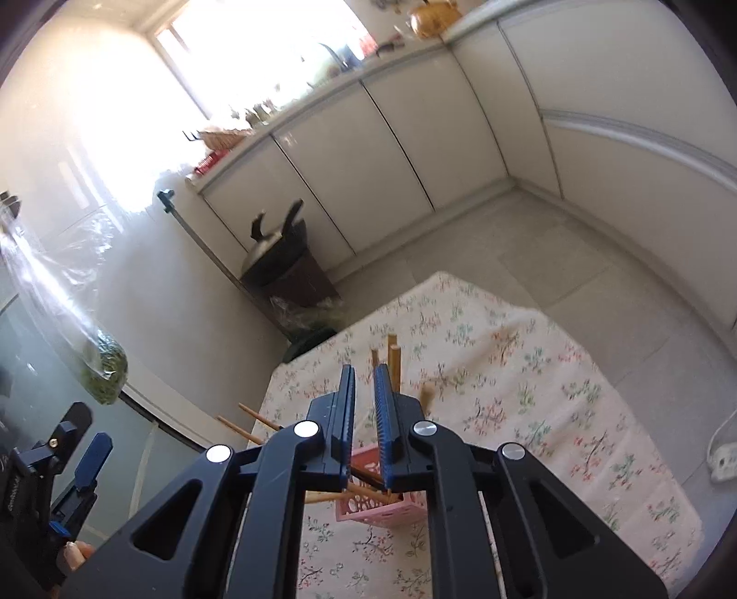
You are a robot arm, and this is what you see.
Operator: Is the camera closer to the spot at pixel 239,308 than to the spot at pixel 555,155? Reply YES or NO.
Robot: NO
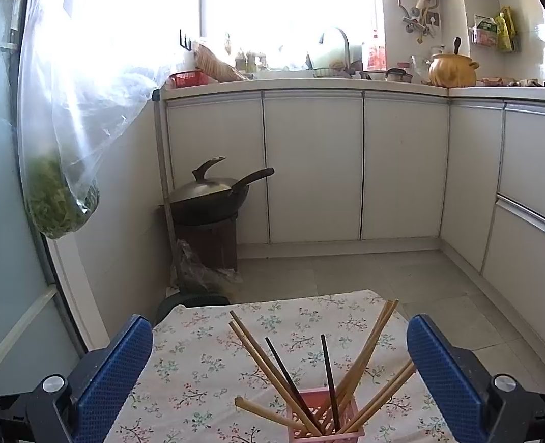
Operator: Is the camera closer to the spot at pixel 60,39 than to the spot at pixel 411,377? Reply YES or NO.
Robot: YES
